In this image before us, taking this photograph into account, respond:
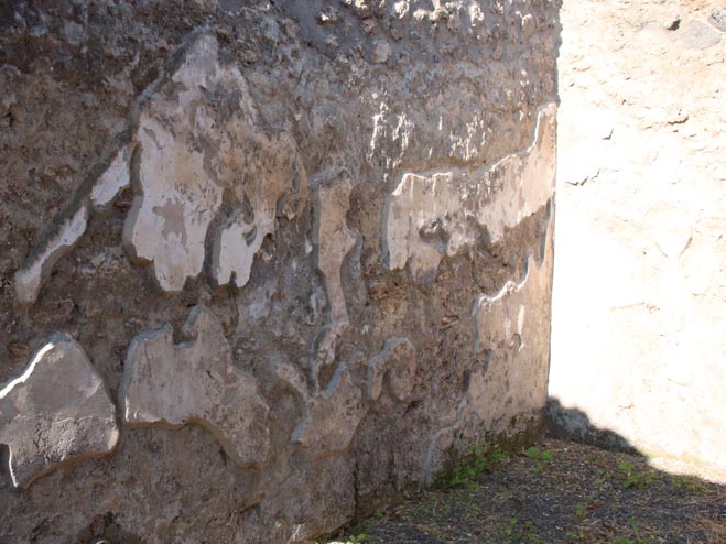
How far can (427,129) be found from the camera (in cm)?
336

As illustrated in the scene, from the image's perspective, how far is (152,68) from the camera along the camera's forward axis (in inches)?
90.5

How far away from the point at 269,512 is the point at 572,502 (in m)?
1.35

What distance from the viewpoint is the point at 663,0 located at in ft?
12.9

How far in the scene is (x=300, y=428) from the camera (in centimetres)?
283

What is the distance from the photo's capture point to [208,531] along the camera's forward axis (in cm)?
255

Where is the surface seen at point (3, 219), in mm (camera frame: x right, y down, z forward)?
(-792, -115, 1965)

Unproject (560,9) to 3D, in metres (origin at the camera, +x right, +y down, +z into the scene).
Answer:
(0.88, -1.18, 4.19)

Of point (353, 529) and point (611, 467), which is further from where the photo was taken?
point (611, 467)

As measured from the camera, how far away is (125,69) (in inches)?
87.7

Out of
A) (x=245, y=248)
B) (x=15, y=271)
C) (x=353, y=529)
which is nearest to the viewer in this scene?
(x=15, y=271)

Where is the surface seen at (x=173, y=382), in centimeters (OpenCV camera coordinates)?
(-50, 29, 237)

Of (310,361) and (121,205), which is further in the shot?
(310,361)

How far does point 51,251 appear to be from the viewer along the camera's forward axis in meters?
2.05

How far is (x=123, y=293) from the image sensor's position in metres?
2.24

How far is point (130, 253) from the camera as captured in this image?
7.33 ft

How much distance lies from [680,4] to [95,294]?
2875mm

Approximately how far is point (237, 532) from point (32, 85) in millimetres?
1393

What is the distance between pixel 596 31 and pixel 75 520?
3.06m

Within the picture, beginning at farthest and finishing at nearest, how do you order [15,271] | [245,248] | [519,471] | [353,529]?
[519,471]
[353,529]
[245,248]
[15,271]

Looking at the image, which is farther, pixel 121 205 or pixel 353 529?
pixel 353 529

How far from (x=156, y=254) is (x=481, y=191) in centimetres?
173

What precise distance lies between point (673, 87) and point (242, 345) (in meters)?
2.32
